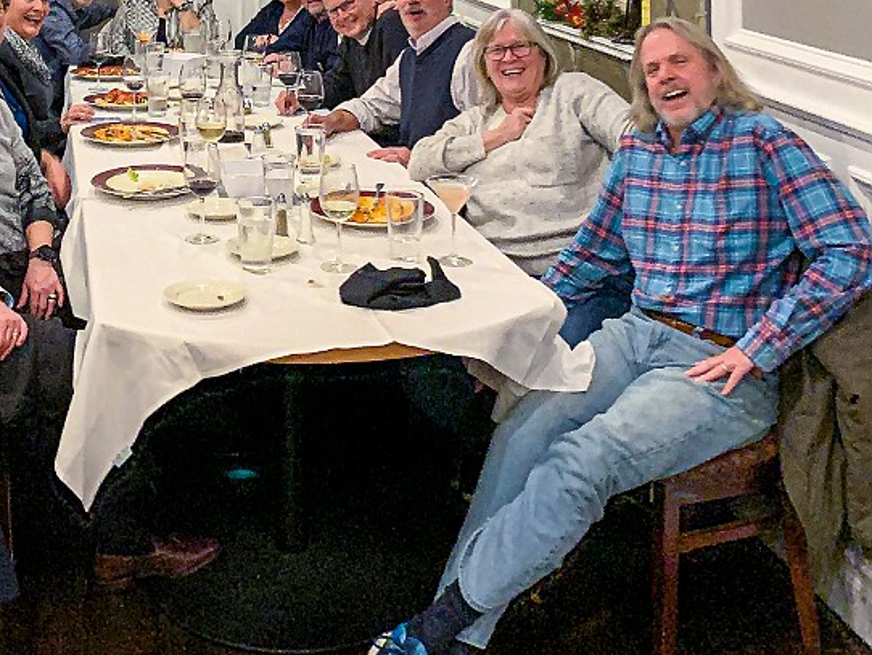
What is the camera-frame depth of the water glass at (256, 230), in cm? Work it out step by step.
Edges: (256, 196), (256, 272)
Actual span across the line of sight ≈ 14.1 cm
Span in pixels = 272 − 196 = 76 px
Focal length ≈ 1340 px
Depth = focal length × actual span ÷ span in pixels = 1340 × 14.1 ÷ 76 = 248.6 cm
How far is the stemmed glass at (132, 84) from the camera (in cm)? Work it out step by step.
Edges: (134, 47), (133, 120)
Actual span across the line of sight ≈ 25.3 cm
Span in pixels = √((134 − 133)² + (120 − 47)²) = 73 px
Depth = focal length × actual span ÷ span in pixels = 1340 × 25.3 ÷ 73 = 464.4 cm
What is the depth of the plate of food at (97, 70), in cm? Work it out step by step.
Edges: (71, 71), (125, 70)
Actual span across the line of sight ≈ 20.1 cm
Span in pixels = √((125 − 71)² + (71 − 70)²) = 54 px
Depth = focal length × actual span ÷ span in pixels = 1340 × 20.1 ÷ 54 = 498.8 cm
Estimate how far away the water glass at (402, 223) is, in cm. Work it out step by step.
Edges: (404, 190), (404, 262)
Actual span across the line of sight ≈ 13.6 cm
Span in pixels = 262 − 190 = 72 px
Depth = focal length × actual span ÷ span in pixels = 1340 × 13.6 ÷ 72 = 253.1 cm
